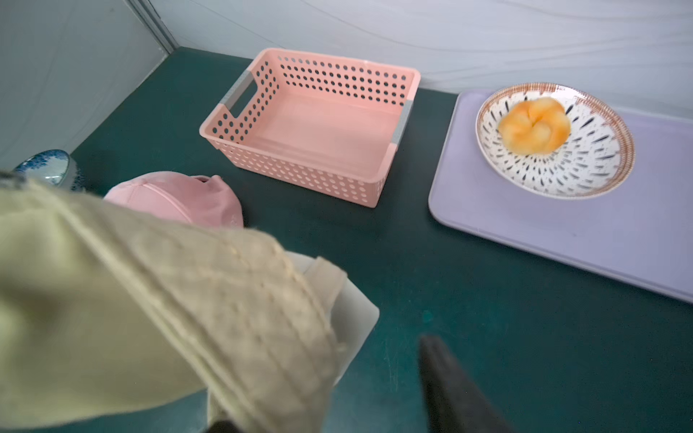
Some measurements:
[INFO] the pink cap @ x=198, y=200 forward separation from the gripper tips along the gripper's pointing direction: 224 mm.
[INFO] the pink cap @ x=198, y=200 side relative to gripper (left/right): Left.
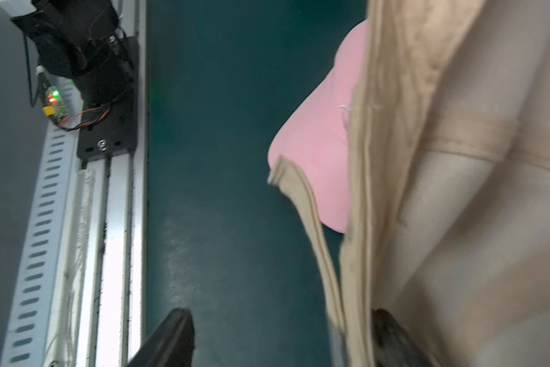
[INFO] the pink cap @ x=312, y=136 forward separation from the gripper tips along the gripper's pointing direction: 287 mm.
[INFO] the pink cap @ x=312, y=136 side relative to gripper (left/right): Right.
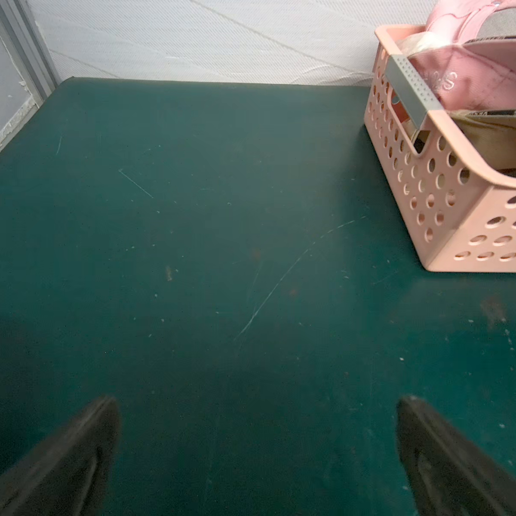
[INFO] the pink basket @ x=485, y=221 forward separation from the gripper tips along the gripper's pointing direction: 88 mm.
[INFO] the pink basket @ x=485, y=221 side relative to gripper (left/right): Right.
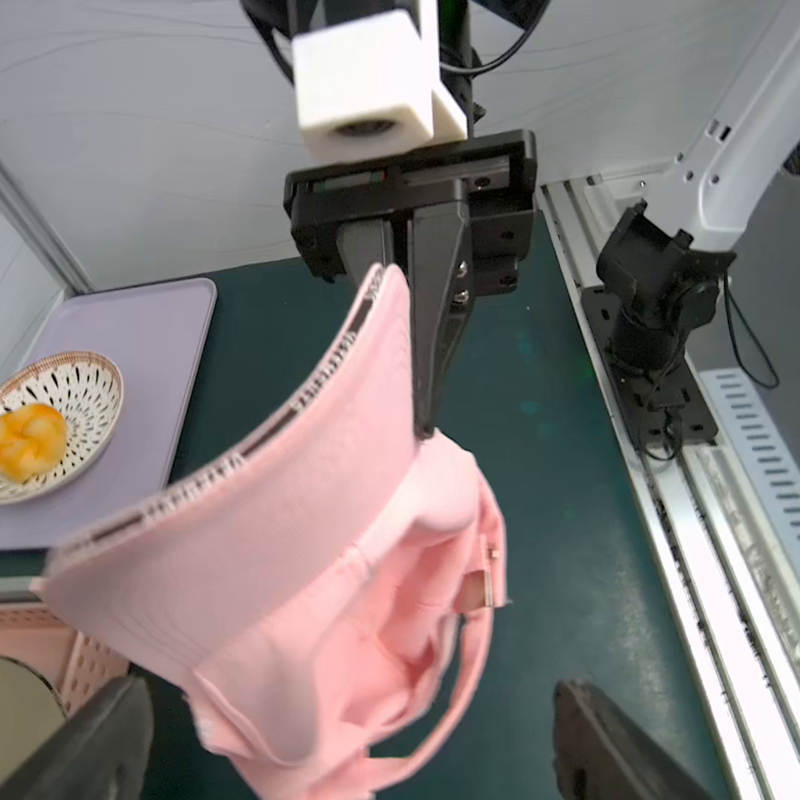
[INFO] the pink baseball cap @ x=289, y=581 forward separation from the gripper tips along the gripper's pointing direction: 49 mm.
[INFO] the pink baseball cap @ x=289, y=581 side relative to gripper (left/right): Left.
